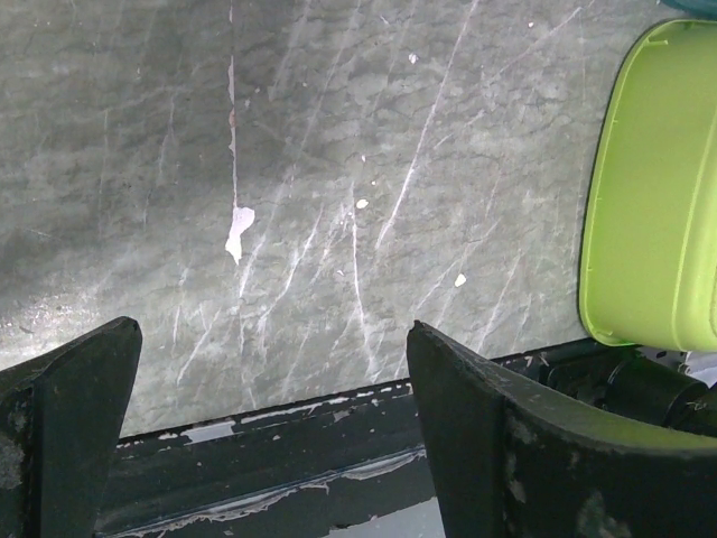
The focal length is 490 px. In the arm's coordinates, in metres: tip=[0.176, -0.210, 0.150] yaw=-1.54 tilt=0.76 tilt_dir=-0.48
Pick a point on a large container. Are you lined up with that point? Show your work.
Large container: at (673, 263)
Going straight down, the gripper lands at: (177, 247)
Gap right in the picture ≈ 0.347 m
Gap up in the picture ≈ -0.024 m
Picture right, in the arm's axes = (cos(yaw), sin(yaw)) = (cos(-1.54), sin(-1.54)) = (0.031, -1.000)
Picture up, in the arm's axes = (-sin(yaw), cos(yaw)) = (1.000, 0.031)
Move = gap right × picture right + gap up × picture up = 0.347 × (0.031, -1.000) + (-0.024) × (1.000, 0.031) = (-0.013, -0.348) m
Goal = tip + move = (0.176, -0.210) + (-0.013, -0.348) = (0.163, -0.558) m
Length of the move = √((-0.013)² + (-0.348)²) = 0.348 m
Lined up (within 0.02 m)? 0.348 ≥ 0.02, so no
